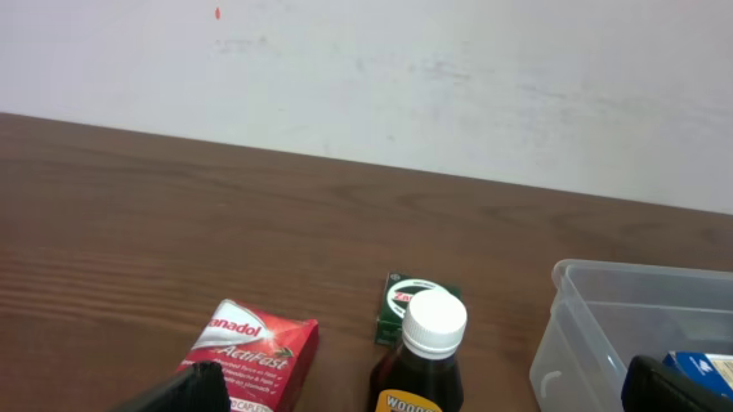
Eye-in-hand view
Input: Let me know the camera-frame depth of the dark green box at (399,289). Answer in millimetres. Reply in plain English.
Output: I'd say 340 millimetres.
